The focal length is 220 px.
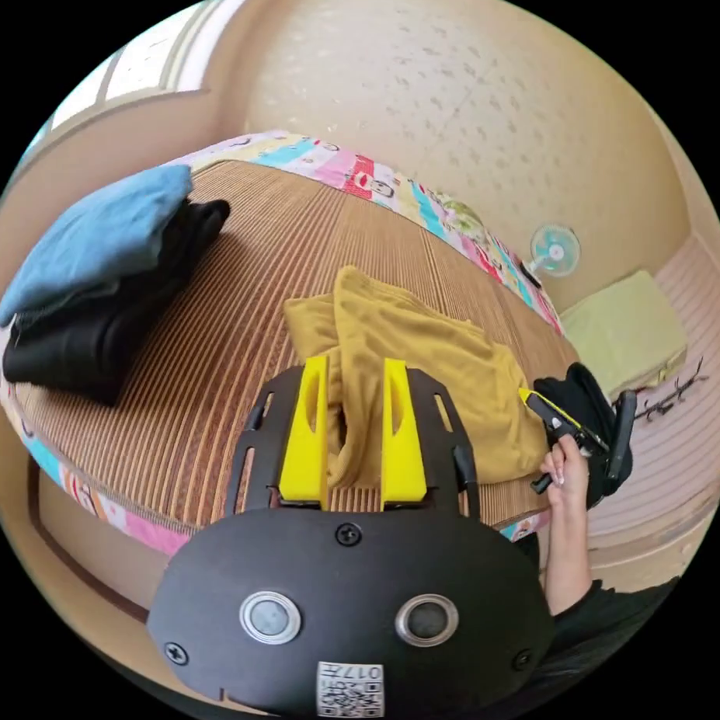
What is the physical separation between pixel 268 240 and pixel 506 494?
0.718 m

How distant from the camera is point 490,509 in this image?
1.001 ft

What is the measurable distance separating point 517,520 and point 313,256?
716 mm

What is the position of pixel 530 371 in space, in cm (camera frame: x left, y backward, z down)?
(-58.6, -62.2, 3.7)

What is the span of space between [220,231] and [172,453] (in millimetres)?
426

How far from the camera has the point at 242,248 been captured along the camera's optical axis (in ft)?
1.182

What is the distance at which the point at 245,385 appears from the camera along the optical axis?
0.253 m

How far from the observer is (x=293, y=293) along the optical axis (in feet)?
1.165

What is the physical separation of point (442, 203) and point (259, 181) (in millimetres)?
1138

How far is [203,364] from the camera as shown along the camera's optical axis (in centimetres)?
24.0

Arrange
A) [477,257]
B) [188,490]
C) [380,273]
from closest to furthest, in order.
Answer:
1. [188,490]
2. [380,273]
3. [477,257]

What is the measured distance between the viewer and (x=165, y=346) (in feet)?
0.737

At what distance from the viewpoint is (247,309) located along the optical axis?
1.001ft

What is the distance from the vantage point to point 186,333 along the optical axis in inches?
9.72

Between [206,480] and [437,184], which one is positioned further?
[437,184]

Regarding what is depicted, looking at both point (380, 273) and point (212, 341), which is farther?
point (380, 273)

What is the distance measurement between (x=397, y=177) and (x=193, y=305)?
1.401 metres

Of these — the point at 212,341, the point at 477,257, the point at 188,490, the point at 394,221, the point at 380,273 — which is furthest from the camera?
the point at 477,257

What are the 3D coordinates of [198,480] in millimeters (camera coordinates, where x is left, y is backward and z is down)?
(175, -177, 129)

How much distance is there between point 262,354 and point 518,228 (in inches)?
78.97

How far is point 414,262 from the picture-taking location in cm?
58.2

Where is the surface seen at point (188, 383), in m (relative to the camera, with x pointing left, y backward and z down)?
(0.212, -0.221, 0.028)

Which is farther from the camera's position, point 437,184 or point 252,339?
point 437,184
